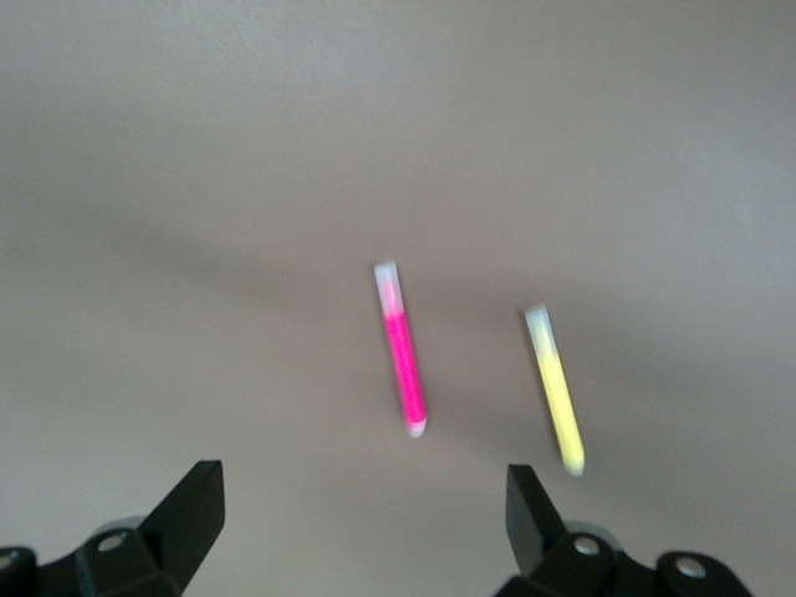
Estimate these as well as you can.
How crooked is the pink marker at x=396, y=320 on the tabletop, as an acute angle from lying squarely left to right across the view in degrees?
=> approximately 79 degrees
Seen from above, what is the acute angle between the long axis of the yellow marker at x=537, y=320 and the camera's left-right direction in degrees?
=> approximately 72 degrees
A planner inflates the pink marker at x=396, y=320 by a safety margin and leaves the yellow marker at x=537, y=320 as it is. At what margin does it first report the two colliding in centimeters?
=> approximately 8.2 centimetres
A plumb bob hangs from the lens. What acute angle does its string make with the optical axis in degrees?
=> approximately 16 degrees
